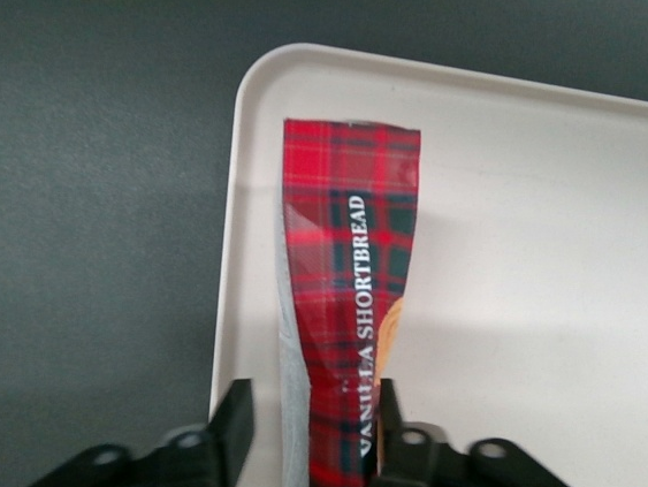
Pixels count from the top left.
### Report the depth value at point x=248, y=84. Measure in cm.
~21.6 centimeters

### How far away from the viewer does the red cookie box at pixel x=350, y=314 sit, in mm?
~121 millimeters

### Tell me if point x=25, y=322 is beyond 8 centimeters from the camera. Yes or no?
yes

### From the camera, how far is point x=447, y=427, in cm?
~23.2 centimeters

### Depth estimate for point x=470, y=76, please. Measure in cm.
~23.3 centimeters

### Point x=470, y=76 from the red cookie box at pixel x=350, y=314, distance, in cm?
~17.1 centimeters

